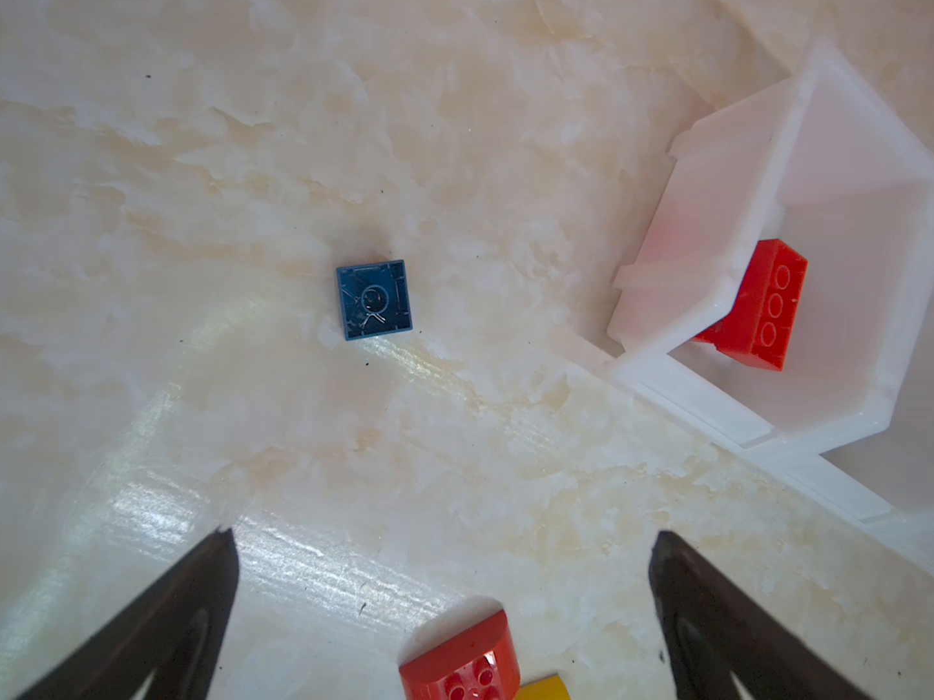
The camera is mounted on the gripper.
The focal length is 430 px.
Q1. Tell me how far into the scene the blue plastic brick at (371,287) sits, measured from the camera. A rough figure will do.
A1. around 204 millimetres

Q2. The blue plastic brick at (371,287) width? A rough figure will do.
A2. around 31 millimetres

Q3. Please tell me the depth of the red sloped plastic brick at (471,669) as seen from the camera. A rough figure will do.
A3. around 223 millimetres

